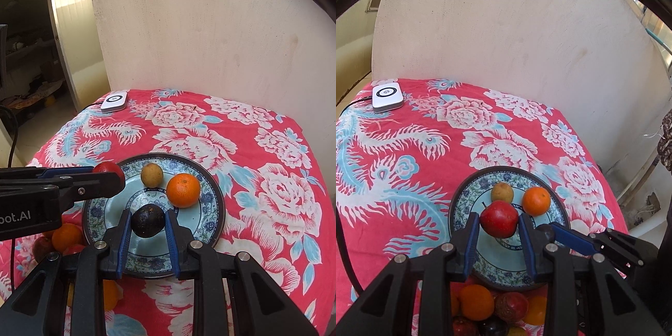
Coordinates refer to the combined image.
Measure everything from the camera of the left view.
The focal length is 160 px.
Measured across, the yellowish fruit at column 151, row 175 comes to 0.025 m.
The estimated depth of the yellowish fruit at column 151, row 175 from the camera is 0.172 m.
